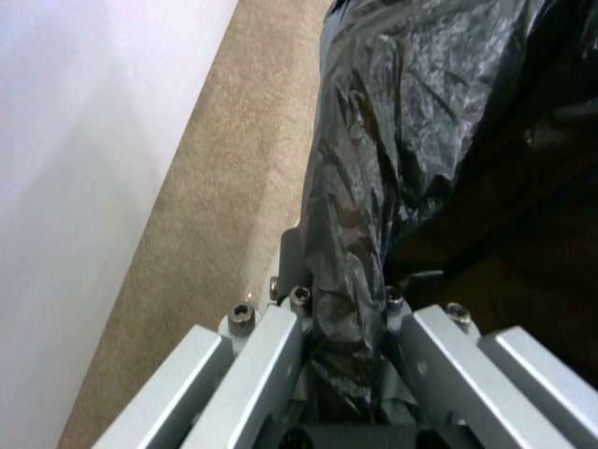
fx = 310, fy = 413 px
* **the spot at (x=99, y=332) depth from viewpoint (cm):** 33.0
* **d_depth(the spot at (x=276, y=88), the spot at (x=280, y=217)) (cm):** 11.5
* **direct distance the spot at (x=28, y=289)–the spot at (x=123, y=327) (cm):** 17.0
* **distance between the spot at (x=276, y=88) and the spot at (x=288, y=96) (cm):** 2.7
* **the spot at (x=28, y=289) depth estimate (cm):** 20.6
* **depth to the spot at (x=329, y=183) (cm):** 9.9
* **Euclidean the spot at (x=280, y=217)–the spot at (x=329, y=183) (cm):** 39.6
